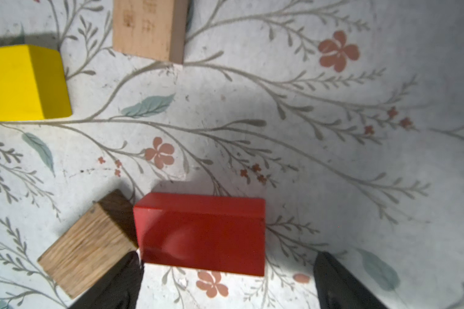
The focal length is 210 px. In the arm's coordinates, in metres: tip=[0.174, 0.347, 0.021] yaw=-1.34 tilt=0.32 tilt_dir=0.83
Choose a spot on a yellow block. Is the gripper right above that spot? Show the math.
Yellow block: at (5, 83)
Going straight down, the gripper lands at: (231, 262)
Error right in the picture ≈ -0.101 m
Error up in the picture ≈ 0.075 m
Picture right, in the arm's axes = (cos(yaw), sin(yaw)) = (cos(-1.34), sin(-1.34)) = (0.229, -0.973)
Picture up, in the arm's axes = (-sin(yaw), cos(yaw)) = (0.973, 0.229)
Move = error right * picture right + error up * picture up = -0.101 * (0.229, -0.973) + 0.075 * (0.973, 0.229) = (0.050, 0.115) m
Target = tip + move = (0.174, 0.347) + (0.050, 0.115) = (0.224, 0.462) m
Distance to move = sqrt(0.050^2 + 0.115^2) = 0.125 m
Lined up (within 0.02 m)? 0.125 >= 0.02, so no
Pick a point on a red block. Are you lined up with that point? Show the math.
Red block: at (195, 231)
Going straight down, the gripper lands at: (231, 262)
Error right in the picture ≈ -0.016 m
Error up in the picture ≈ 0.016 m
Picture right, in the arm's axes = (cos(yaw), sin(yaw)) = (cos(-1.34), sin(-1.34)) = (0.229, -0.973)
Picture up, in the arm's axes = (-sin(yaw), cos(yaw)) = (0.973, 0.229)
Move = error right * picture right + error up * picture up = -0.016 * (0.229, -0.973) + 0.016 * (0.973, 0.229) = (0.012, 0.019) m
Target = tip + move = (0.174, 0.347) + (0.012, 0.019) = (0.186, 0.366) m
Distance to move = sqrt(0.012^2 + 0.019^2) = 0.022 m
Lined up (within 0.02 m)? 0.022 >= 0.02, so no
